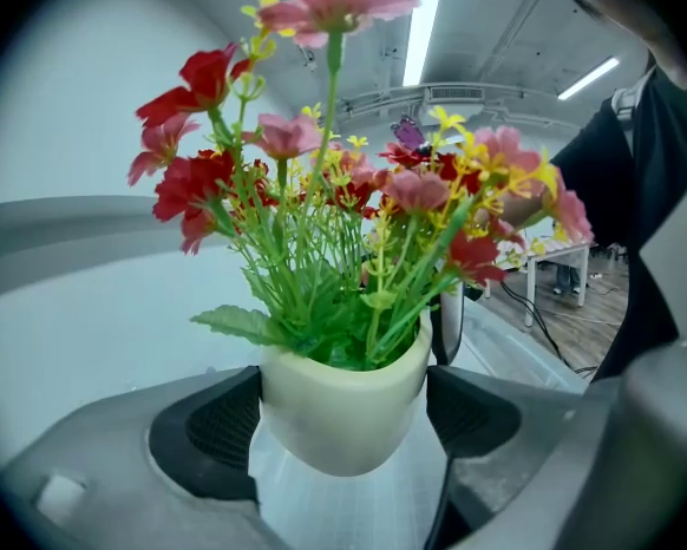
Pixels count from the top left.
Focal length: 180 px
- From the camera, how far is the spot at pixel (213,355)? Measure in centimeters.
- Looks like 64.3 centimeters.
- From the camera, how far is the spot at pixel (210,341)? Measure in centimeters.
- Looks like 65.6 centimeters.
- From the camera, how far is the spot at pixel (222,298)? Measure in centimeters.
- Looks like 78.8 centimeters.
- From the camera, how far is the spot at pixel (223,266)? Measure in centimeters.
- Looks like 84.3 centimeters.
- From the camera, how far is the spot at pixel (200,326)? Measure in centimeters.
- Looks like 63.0 centimeters.
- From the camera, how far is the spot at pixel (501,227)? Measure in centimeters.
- Looks like 7.9 centimeters.
